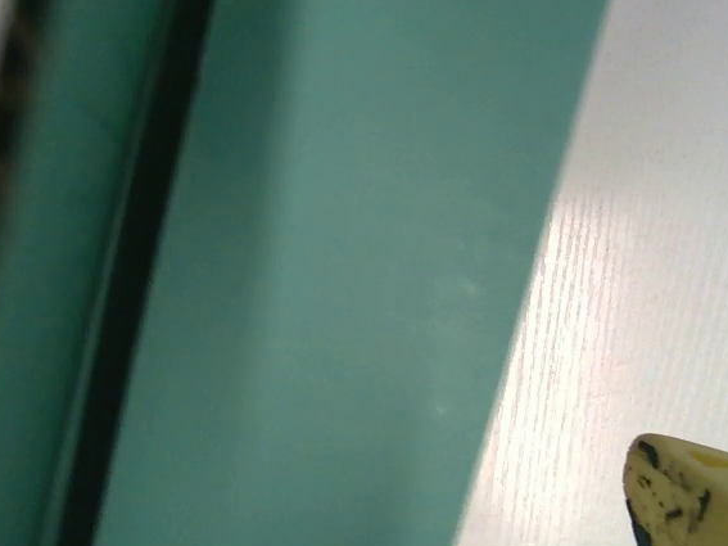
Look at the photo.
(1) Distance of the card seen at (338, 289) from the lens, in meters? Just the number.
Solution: 0.160
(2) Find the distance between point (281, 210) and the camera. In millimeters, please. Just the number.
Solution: 157
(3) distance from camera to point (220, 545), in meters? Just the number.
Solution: 0.164
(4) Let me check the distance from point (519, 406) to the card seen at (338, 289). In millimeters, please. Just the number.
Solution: 74
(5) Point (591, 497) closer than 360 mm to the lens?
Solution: yes
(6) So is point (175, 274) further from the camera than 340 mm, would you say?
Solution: no
